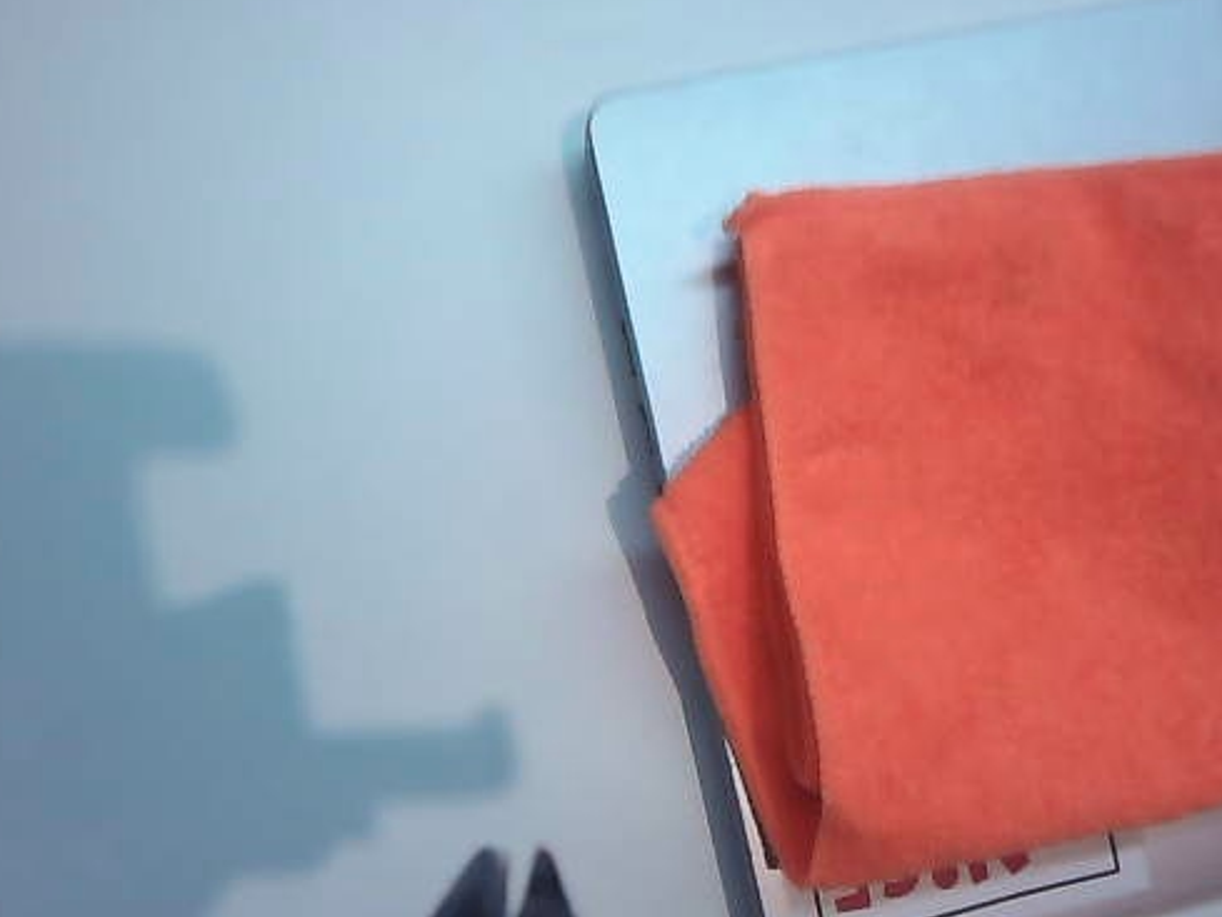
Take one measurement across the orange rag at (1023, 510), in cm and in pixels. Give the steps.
Real size ≈ 15.7 cm
Opposite edges: (984, 178), (1062, 838)
Size in pixels = sqrt((1062 - 984)^2 + (838 - 178)^2) = 665 px
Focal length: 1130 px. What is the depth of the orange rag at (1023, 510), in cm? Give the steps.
Depth = focal length * real size / size in pixels = 1130 * 15.7 / 665 = 26.7 cm
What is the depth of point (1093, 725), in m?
0.262
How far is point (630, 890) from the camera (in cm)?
29.1
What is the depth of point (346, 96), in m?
0.306
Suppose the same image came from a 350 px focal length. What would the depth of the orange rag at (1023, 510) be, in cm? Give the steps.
Depth = focal length * real size / size in pixels = 350 * 15.7 / 665 = 8.3 cm
